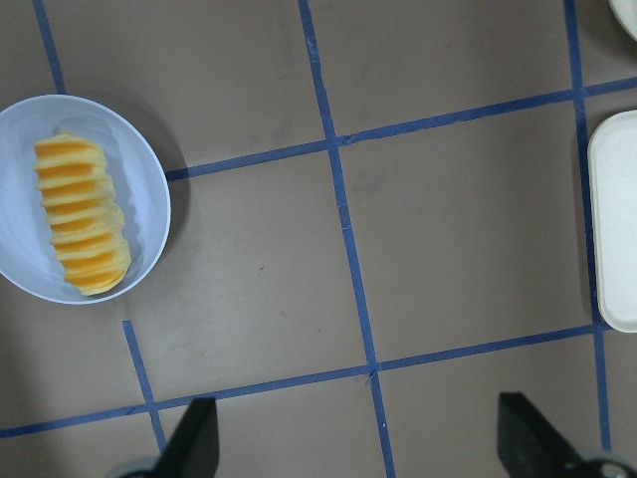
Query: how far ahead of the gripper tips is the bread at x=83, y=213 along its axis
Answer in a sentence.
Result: The axial distance from the jaws to the bread at x=83, y=213 is 10.7 in.
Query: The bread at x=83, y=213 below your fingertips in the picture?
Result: No.
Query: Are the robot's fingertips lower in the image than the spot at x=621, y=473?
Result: No.
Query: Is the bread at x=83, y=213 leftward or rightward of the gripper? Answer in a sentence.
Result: Horizontally, the bread at x=83, y=213 is offset from the gripper to the left.
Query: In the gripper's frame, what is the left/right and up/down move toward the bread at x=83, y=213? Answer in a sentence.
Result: To center the bread at x=83, y=213 on the tool axis, the gripper moves 9.1 in to the left and 2.0 in up.
